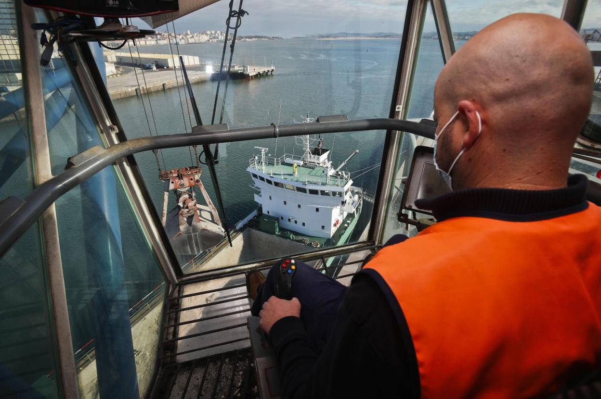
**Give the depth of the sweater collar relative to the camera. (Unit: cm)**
41.1

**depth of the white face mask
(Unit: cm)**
51.0

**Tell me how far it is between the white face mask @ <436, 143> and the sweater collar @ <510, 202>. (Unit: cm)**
13.1

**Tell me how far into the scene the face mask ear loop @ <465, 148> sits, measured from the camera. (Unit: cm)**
45.5

